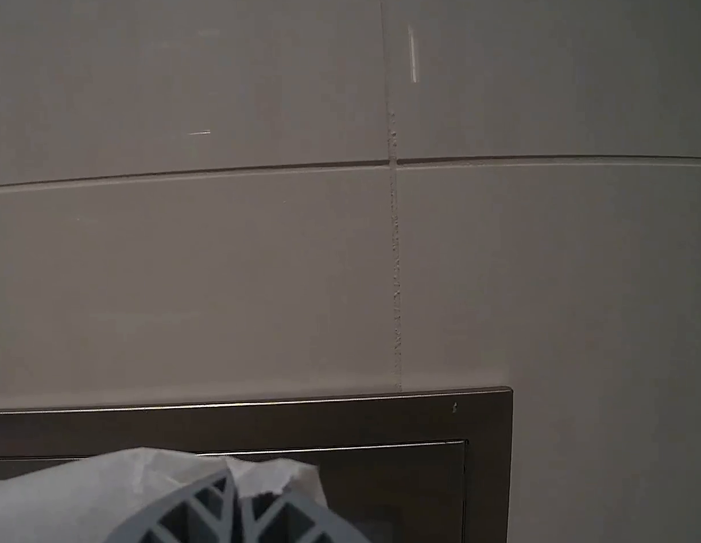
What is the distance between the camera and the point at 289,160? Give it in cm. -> 29.0 cm.
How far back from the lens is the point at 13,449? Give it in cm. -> 26.1 cm.
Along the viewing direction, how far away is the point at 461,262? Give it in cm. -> 30.7 cm.
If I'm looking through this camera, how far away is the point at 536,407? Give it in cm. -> 31.5 cm.
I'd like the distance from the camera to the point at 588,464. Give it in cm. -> 32.1 cm.
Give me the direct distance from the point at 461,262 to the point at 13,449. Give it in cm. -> 26.1 cm.
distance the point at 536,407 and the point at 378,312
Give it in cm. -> 10.4 cm.
